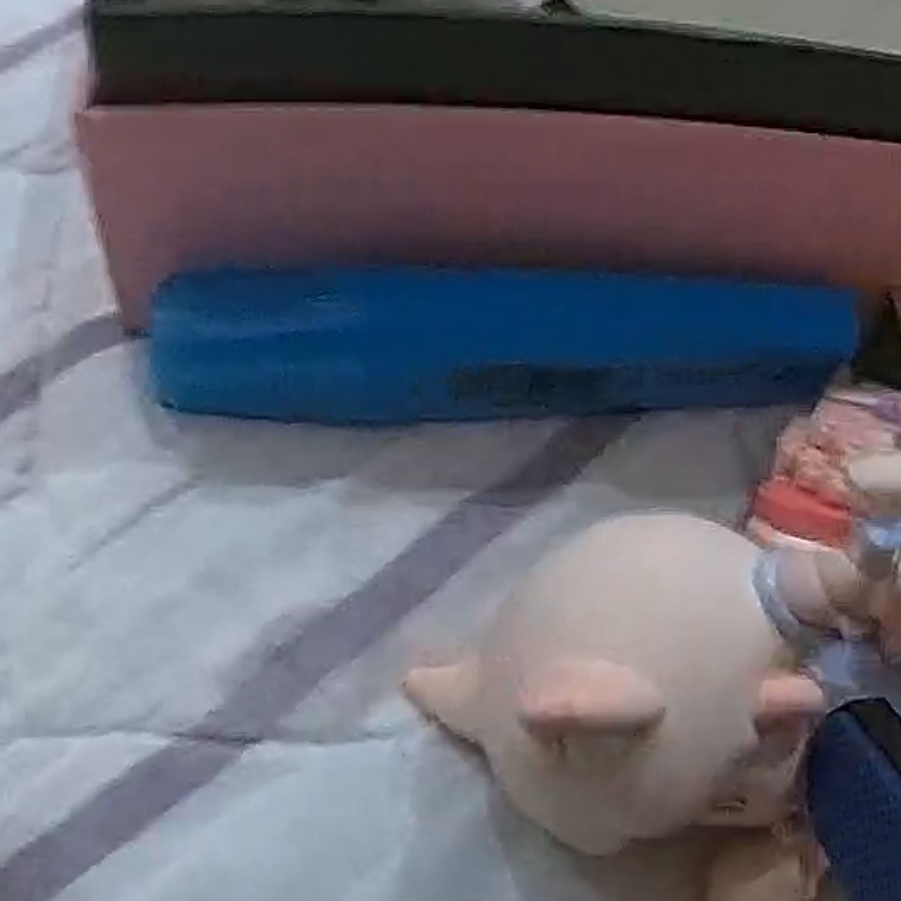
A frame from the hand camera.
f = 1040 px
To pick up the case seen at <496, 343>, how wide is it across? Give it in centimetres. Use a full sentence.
The width across the case seen at <496, 343> works out to 2.2 cm.
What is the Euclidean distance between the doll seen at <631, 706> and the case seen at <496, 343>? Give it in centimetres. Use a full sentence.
The Euclidean distance from the doll seen at <631, 706> to the case seen at <496, 343> measures 5.8 cm.
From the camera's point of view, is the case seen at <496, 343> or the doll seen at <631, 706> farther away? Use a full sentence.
Of the doll seen at <631, 706> and the case seen at <496, 343>, the more distant from the viewpoint is the case.
